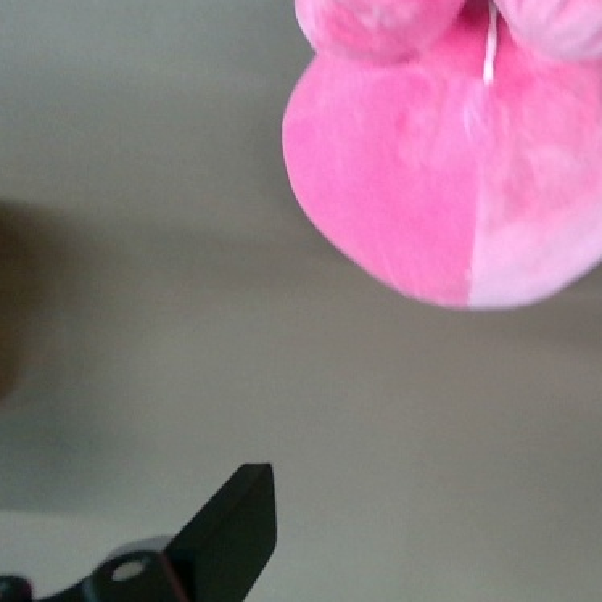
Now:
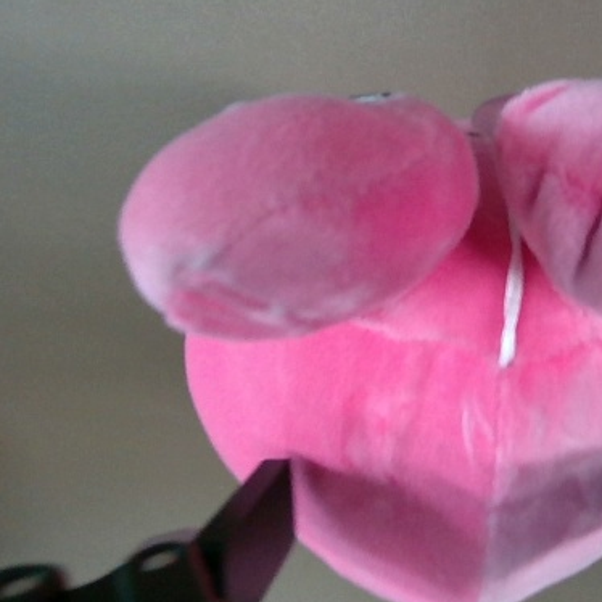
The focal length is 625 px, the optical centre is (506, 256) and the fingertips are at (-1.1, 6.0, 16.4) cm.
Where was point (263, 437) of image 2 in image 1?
[343, 165]
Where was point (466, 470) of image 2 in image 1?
[467, 146]
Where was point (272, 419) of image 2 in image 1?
[350, 147]
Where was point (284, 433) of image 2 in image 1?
[359, 158]
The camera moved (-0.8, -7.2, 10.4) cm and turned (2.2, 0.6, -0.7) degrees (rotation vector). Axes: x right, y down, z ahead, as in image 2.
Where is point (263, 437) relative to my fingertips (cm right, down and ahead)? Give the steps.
Same point in image 1: (343, 165)
Lens distortion: small
Without the rotation = (343, 165) rotated by (-2.2, -0.6, 0.7) degrees = (338, 187)
Disparity in y = 187 - 437 = -250 px
Pixels from centre = 187 - 256 = -69 px
Depth = (focal length * move down - pixels from centre * move ahead) / disparity = (625 * (-7.2) - (-69) * 10.4) / (-250) = (-4500 - (-717.6)) / (-250) = -3782.4 / (-250) = 15.1 cm
Right of the camera = (x - centre x) * depth / focal length = (263 - 506) * 15.1 / 625 = -5.9 cm
Down from the camera = (y - centre y) * depth / focal length = (437 - 256) * 15.1 / 625 = 4.4 cm
Offset = (right, down, depth) - fingertips = (-5.9, 4.4, 15.1) - (-1.1, 6.0, 16.4) = (-4.8, -1.6, -1.3) cm
If I closed now, would that point be between the fingertips? maybe
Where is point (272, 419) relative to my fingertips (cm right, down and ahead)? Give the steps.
Same point in image 1: (350, 147)
Lens distortion: small
Without the rotation = (350, 147) rotated by (-2.2, -0.6, 0.7) degrees = (345, 169)
Disparity in y = 169 - 419 = -250 px
Pixels from centre = 169 - 256 = -87 px
Depth = (focal length * move down - pixels from centre * move ahead) / disparity = (625 * (-7.2) - (-87) * 10.4) / (-250) = (-4500 - (-904.8)) / (-250) = -3595.2 / (-250) = 14.4 cm
Right of the camera = (x - centre x) * depth / focal length = (272 - 506) * 14.4 / 625 = -5.4 cm
Down from the camera = (y - centre y) * depth / focal length = (419 - 256) * 14.4 / 625 = 3.8 cm
Offset = (right, down, depth) - fingertips = (-5.4, 3.8, 14.4) - (-1.1, 6.0, 16.4) = (-4.3, -2.2, -2.0) cm
If I closed now, would that point be between the fingertips? no
